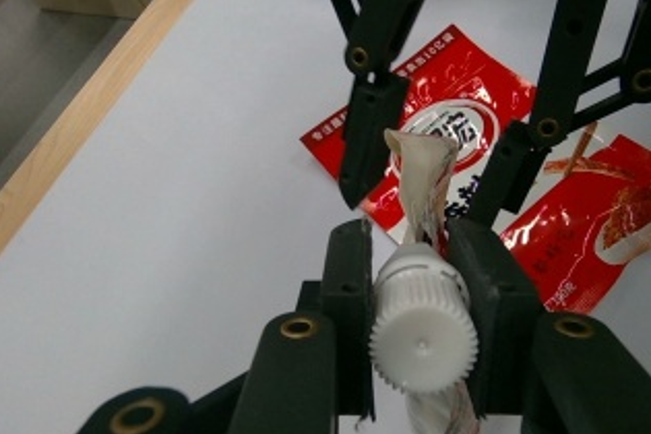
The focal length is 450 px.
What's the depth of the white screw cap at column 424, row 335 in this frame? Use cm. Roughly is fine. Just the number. 8
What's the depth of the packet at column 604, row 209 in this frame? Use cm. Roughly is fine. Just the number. 26
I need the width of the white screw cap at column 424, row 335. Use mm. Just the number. 16
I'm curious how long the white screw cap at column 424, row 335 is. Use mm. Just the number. 30
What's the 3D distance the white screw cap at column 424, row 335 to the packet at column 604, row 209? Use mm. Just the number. 230
